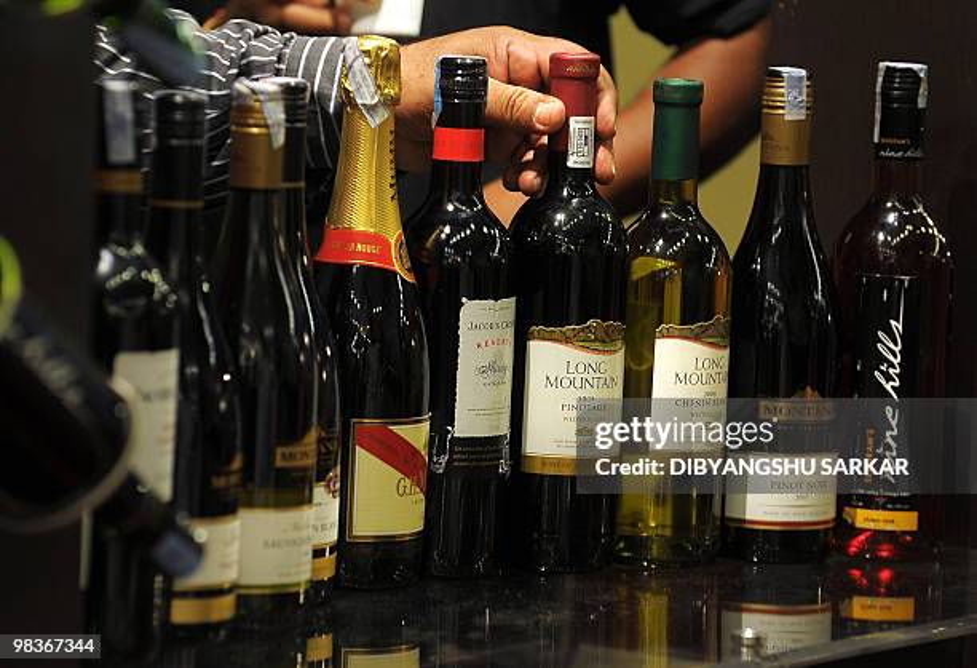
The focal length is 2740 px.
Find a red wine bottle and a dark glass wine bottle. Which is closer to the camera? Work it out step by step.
Red wine bottle: pixel (565, 336), depth ≈ 161.0 cm
Dark glass wine bottle: pixel (131, 363), depth ≈ 130.8 cm
Compare the depths: 130.8 < 161.0
Answer: dark glass wine bottle
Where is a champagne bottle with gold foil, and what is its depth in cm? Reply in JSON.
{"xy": [374, 334], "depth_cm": 158.1}
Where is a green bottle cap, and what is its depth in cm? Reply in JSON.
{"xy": [676, 130], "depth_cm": 165.0}
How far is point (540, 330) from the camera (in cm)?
161.3
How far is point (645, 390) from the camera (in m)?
1.66
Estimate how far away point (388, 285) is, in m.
1.59
